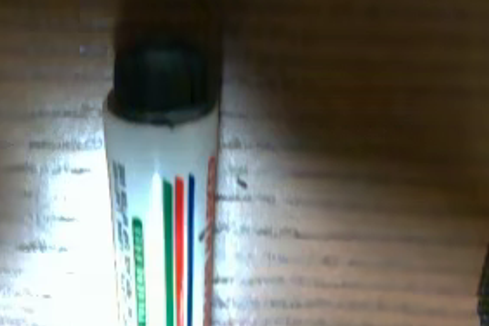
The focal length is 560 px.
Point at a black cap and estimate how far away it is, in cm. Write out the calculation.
Position in the image: (162, 96)
Opposite edges: (113, 83), (212, 83)
Size in the image = 212 − 113 = 99 px
True size ≈ 1.4 cm
Depth = focal length × true size / size in the image = 560 × 1.4 / 99 = 7.9 cm
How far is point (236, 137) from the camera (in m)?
0.091
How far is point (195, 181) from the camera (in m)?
0.077
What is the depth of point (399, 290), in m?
0.101
